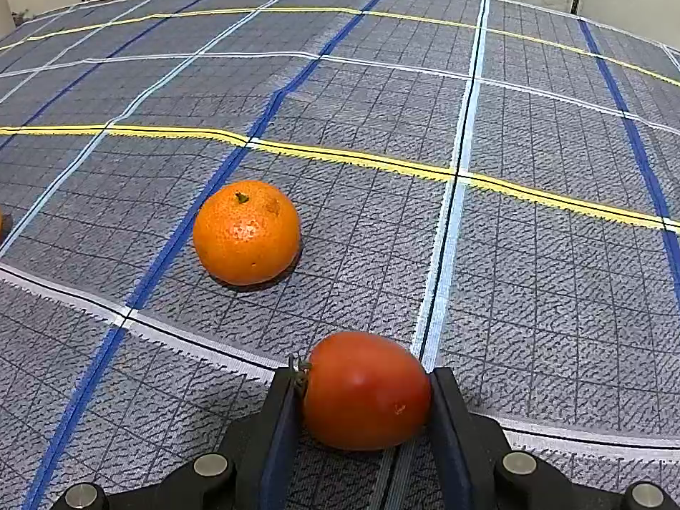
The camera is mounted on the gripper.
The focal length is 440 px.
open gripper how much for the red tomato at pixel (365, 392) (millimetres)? About 31 mm.
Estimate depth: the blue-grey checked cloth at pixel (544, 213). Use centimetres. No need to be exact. I'd estimate 18 cm.
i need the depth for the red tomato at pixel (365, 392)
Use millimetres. Around 100 mm.
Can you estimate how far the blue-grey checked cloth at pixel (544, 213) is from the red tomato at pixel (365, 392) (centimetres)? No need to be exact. It comes to 12 cm.
